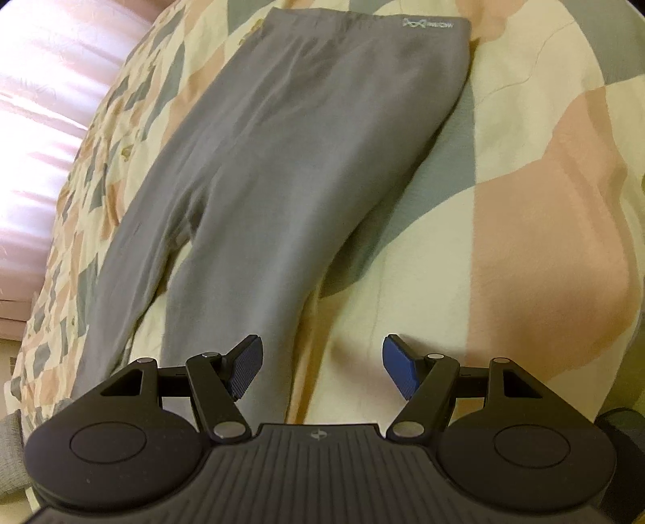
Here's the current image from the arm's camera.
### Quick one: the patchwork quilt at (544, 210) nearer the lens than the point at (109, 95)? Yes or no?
yes

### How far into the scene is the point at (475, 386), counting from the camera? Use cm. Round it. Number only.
8

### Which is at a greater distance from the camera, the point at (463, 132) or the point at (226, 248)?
point at (226, 248)

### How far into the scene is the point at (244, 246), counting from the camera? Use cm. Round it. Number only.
24

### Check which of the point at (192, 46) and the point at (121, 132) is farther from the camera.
point at (121, 132)

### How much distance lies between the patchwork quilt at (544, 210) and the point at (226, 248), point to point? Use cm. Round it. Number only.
24

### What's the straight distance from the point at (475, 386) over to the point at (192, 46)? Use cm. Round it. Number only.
63

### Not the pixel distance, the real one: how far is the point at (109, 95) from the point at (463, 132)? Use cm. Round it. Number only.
119

